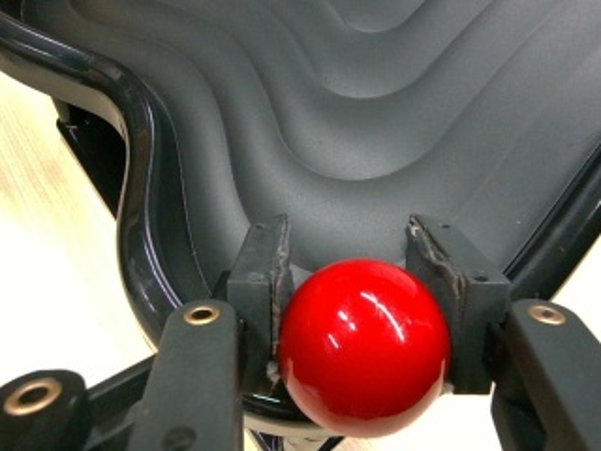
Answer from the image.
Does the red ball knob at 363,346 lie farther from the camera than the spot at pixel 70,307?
No
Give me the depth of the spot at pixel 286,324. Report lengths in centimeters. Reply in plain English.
In this image, the depth of the spot at pixel 286,324 is roughly 8.0 centimeters.
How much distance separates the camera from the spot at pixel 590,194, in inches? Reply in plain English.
The distance between the lens and the spot at pixel 590,194 is 4.7 inches.
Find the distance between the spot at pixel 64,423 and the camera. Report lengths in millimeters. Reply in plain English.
Relative to the camera, the spot at pixel 64,423 sits at a depth of 54 millimeters.
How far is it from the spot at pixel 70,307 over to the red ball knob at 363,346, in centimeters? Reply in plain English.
The segment joining the spot at pixel 70,307 and the red ball knob at 363,346 has a length of 19.8 centimeters.
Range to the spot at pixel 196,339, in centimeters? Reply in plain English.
In this image, the depth of the spot at pixel 196,339 is roughly 6.6 centimeters.
